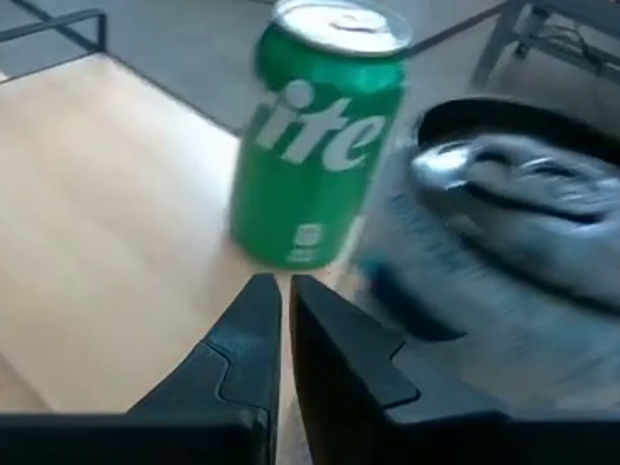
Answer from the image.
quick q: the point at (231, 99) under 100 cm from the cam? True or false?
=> False
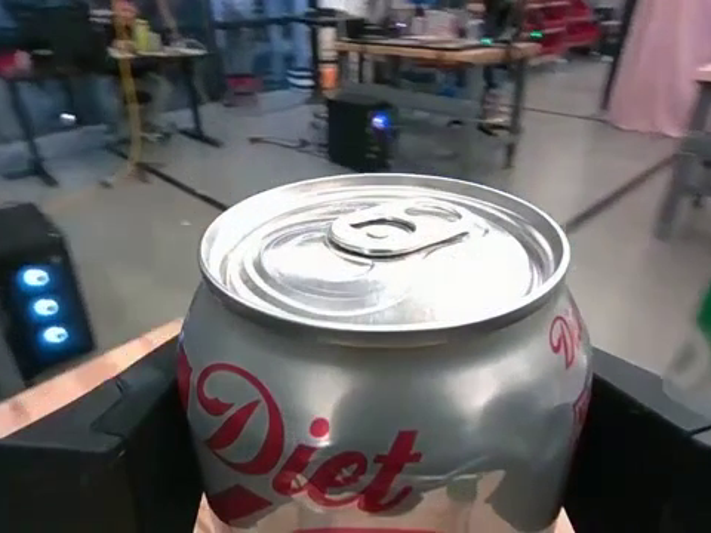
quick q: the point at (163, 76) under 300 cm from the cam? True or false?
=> False
